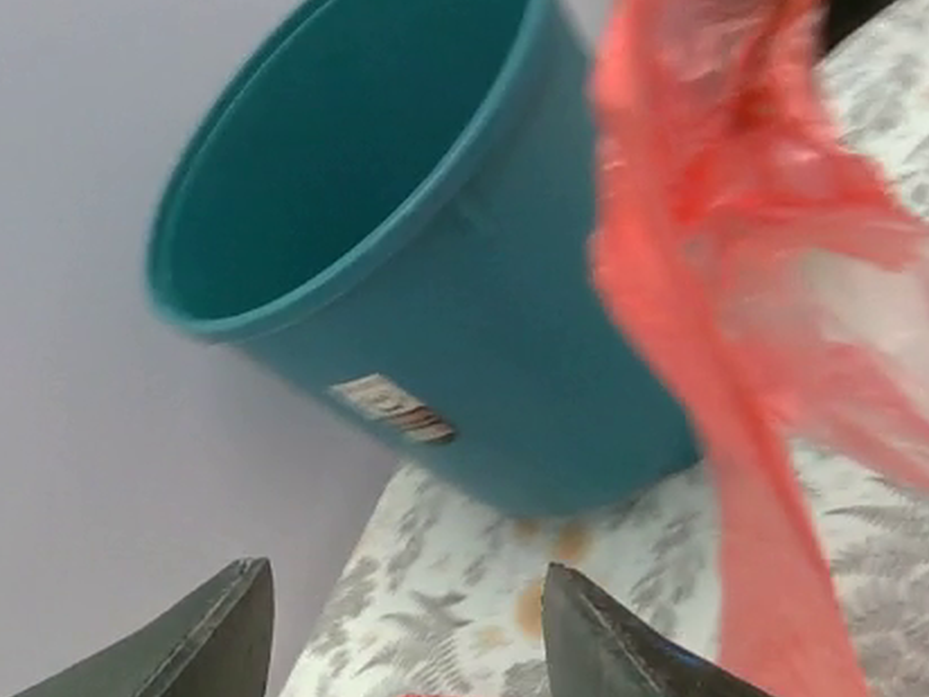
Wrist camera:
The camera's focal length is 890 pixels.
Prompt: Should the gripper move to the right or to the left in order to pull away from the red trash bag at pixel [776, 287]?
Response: left

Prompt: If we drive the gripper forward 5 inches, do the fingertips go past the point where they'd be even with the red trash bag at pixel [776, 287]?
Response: Yes

